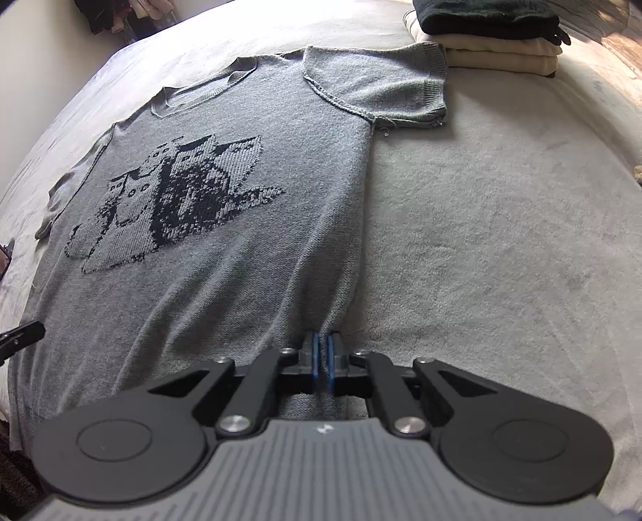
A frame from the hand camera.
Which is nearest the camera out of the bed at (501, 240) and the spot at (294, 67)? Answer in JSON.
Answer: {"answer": "bed at (501, 240)"}
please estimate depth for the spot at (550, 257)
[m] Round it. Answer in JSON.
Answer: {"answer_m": 0.15}
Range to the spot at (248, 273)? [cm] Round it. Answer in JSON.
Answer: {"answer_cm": 19}
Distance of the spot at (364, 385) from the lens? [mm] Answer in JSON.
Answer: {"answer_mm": 89}
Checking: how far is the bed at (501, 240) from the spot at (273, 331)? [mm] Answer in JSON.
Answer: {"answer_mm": 149}
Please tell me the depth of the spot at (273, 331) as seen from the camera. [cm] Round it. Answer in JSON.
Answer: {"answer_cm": 16}
